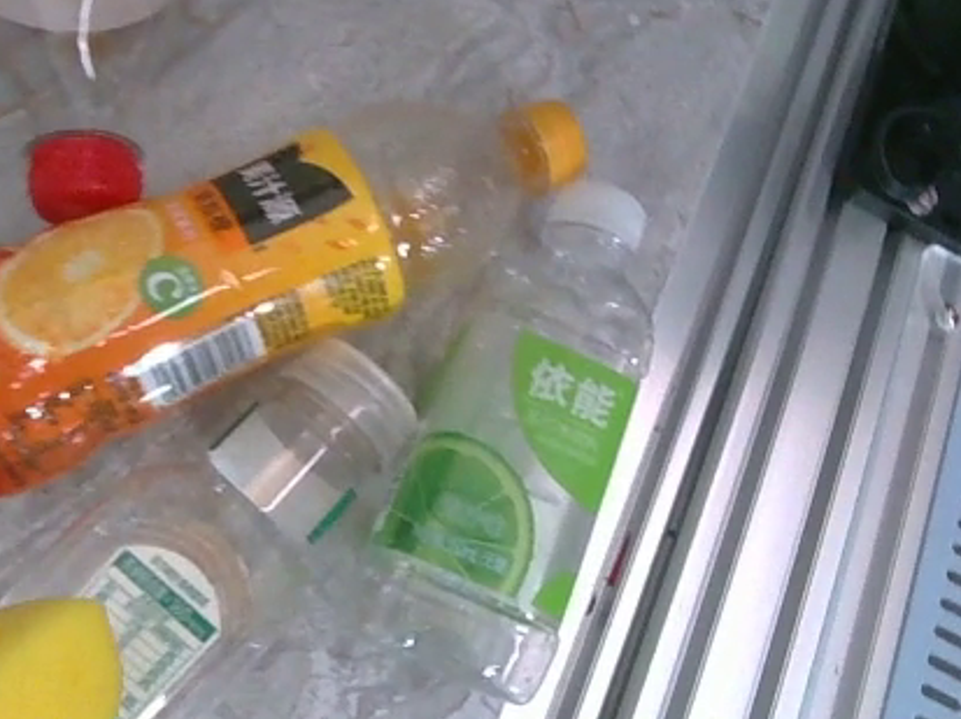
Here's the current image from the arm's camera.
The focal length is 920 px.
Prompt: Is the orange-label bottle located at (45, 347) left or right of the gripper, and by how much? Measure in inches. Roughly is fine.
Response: 5 inches to the left

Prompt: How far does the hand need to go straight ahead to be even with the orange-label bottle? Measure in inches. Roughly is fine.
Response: about 5 inches

